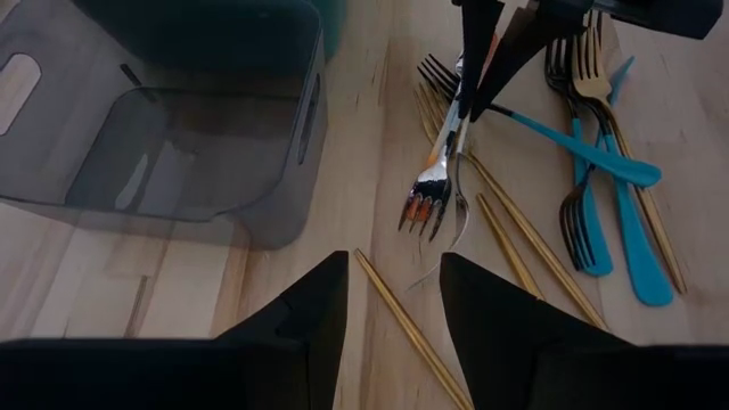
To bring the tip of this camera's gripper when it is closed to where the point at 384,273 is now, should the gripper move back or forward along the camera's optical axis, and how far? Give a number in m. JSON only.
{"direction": "forward", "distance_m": 0.119}

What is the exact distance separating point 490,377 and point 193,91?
1.000ft

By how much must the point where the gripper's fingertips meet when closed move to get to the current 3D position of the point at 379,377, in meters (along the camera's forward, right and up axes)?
(0.094, -0.003, -0.074)

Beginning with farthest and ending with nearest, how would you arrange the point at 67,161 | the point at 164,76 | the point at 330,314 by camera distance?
the point at 164,76 > the point at 67,161 > the point at 330,314

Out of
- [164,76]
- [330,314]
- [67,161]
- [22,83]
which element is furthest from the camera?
[164,76]

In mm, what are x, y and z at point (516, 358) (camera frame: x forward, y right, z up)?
(65, 27, -27)

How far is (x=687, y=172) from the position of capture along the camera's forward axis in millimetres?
244

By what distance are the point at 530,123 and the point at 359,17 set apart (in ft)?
0.578

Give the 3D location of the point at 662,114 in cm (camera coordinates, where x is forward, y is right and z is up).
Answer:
(26.4, 21.4, 6.9)

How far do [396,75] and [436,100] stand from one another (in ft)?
0.132

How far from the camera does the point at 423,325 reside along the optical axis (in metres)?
0.215

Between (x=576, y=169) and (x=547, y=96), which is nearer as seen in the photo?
(x=576, y=169)

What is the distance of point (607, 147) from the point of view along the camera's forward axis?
0.798ft

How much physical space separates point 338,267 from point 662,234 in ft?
0.750

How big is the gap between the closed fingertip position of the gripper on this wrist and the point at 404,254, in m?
0.124

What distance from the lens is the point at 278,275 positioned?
23.1 cm

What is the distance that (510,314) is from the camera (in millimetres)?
68

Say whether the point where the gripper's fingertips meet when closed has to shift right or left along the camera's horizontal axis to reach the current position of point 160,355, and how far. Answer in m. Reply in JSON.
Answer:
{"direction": "left", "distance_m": 0.029}

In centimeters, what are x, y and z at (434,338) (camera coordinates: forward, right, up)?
(21.1, 3.9, -7.4)

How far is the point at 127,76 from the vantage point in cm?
29.3

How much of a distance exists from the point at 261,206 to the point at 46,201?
181 mm

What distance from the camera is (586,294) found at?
0.710 feet

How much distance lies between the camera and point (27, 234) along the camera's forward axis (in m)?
0.253

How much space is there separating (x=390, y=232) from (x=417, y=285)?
0.124 ft

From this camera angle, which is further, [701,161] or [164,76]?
[164,76]

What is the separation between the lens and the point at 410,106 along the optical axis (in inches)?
11.03

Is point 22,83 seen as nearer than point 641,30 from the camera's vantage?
Yes
